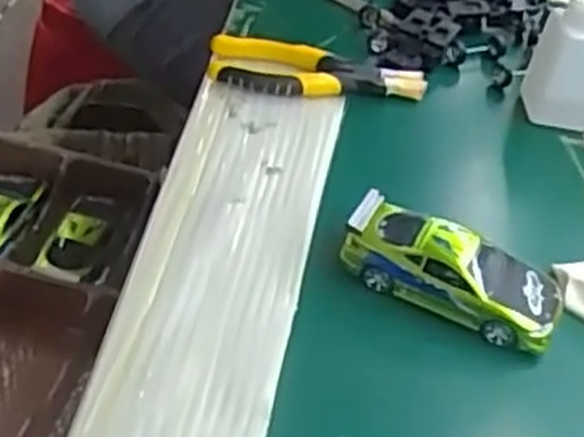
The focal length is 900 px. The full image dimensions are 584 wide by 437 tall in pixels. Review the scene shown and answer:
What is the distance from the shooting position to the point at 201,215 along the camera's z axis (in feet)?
1.830

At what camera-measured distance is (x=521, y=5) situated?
0.818m

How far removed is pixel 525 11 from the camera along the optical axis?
81.0cm

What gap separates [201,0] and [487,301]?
2.254 ft

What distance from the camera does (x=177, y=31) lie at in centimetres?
111.8

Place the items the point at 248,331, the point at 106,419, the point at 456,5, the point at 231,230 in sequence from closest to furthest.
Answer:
the point at 106,419, the point at 248,331, the point at 231,230, the point at 456,5

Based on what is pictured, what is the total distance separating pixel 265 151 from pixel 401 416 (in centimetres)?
22.0

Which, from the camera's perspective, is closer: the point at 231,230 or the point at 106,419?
the point at 106,419

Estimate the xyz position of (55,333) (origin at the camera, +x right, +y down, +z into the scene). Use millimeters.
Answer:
(-185, 90, 718)

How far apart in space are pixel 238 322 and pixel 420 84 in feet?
0.951

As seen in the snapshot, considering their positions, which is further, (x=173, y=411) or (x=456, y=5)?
(x=456, y=5)

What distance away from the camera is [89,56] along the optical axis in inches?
51.74

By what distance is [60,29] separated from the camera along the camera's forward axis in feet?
4.345

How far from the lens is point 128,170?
31.84 inches

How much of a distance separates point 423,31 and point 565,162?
0.528 feet

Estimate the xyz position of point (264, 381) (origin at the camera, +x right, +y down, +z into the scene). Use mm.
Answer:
(-14, 84, 473)

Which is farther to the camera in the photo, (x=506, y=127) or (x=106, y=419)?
(x=506, y=127)

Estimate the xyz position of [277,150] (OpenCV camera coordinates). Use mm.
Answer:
(-10, -47, 621)

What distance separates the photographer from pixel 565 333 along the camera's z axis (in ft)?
1.760

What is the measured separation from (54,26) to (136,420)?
1007 millimetres

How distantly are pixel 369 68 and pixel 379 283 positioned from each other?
0.749ft

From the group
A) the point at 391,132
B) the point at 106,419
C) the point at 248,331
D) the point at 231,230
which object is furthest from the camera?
the point at 391,132

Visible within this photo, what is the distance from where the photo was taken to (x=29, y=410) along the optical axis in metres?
0.638
